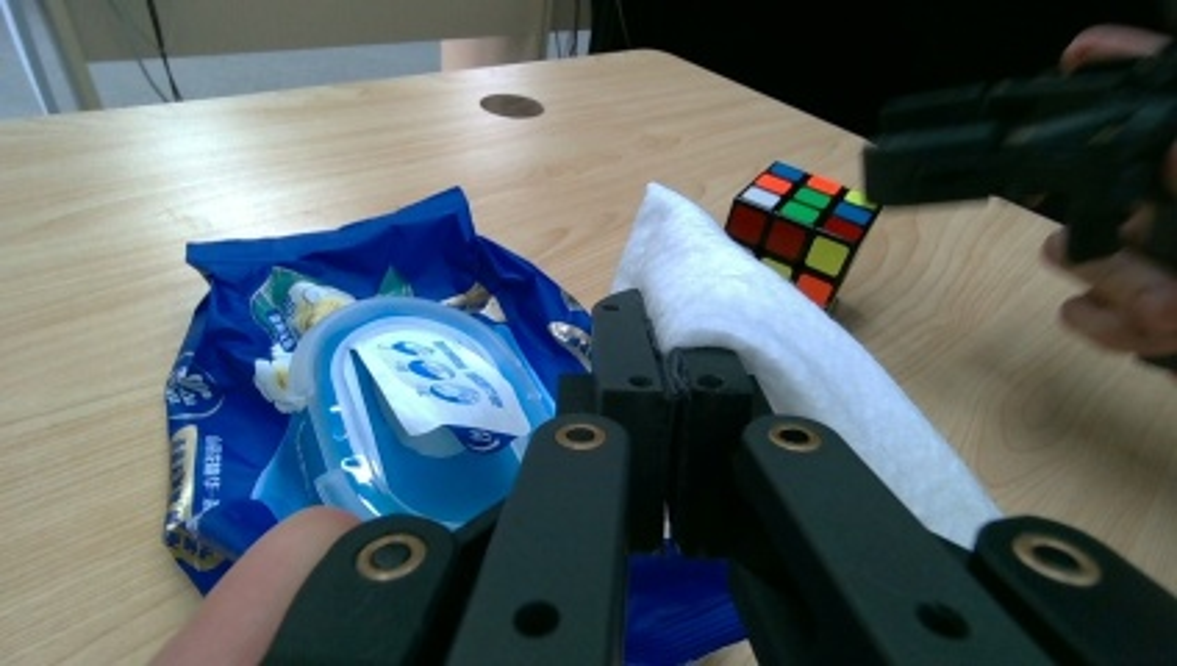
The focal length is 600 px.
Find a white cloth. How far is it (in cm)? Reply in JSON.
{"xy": [720, 301], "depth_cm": 9.9}
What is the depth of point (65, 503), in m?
0.173
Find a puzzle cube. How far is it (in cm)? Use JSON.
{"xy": [798, 217], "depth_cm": 25.6}
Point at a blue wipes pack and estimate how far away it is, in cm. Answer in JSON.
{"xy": [387, 339], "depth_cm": 19.8}
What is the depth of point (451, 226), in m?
0.247
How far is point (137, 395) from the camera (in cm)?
20.6
